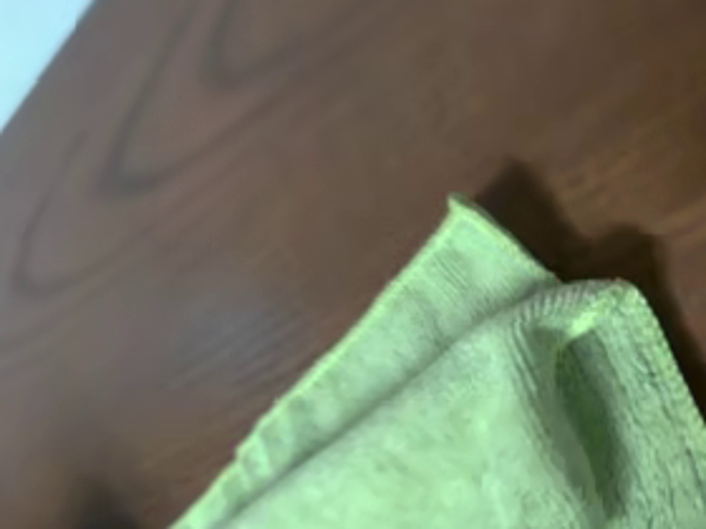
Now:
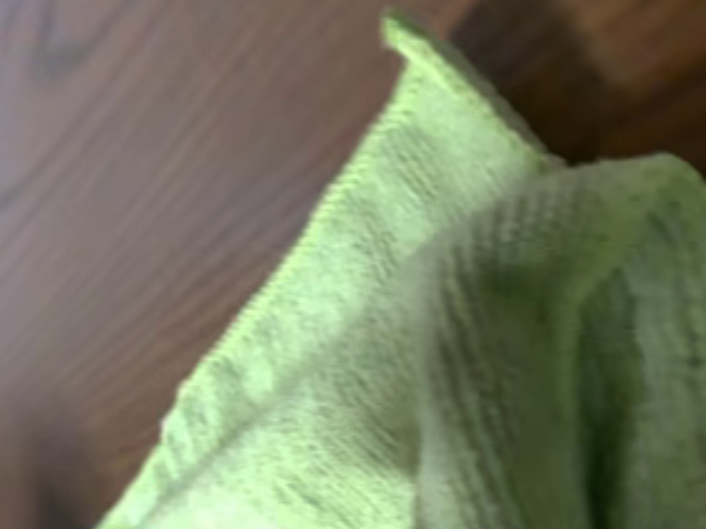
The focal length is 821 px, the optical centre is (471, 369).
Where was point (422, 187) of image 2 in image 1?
[459, 285]
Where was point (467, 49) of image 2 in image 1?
[488, 208]
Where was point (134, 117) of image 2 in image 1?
[210, 230]
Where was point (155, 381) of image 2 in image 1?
[218, 424]
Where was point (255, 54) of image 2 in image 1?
[327, 196]
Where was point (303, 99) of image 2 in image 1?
[366, 228]
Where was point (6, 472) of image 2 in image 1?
[33, 517]
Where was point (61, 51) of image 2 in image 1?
[132, 176]
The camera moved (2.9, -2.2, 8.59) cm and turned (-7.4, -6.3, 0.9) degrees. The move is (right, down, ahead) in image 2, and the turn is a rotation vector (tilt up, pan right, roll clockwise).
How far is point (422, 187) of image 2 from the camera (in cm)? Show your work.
Match in image 1: (459, 285)
Lens distortion: small
Corrected for the turn = (459, 285) rotated by (7.4, 6.3, -0.9) degrees = (548, 175)
Shift in x = 548 - 422 = 126 px
Pixels from centre = 548 - 471 = 77 px
Depth = (focal length * move right - pixels from centre * move ahead) / shift = (821 * 2.9 - 77 * 8.59) / 126 = (2380.9 - 661.43) / 126 = 1719.47 / 126 = 13.6 cm
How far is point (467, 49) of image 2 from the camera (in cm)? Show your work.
Match in image 1: (488, 208)
Lens distortion: small
Corrected for the turn = (488, 208) rotated by (7.4, 6.3, -0.9) degrees = (578, 91)
Shift in x = 578 - 467 = 111 px
Pixels from centre = 578 - 471 = 107 px
Depth = (focal length * move right - pixels from centre * move ahead) / shift = (821 * 2.9 - 107 * 8.59) / 111 = (2380.9 - 919.13) / 111 = 1461.77 / 111 = 13.2 cm
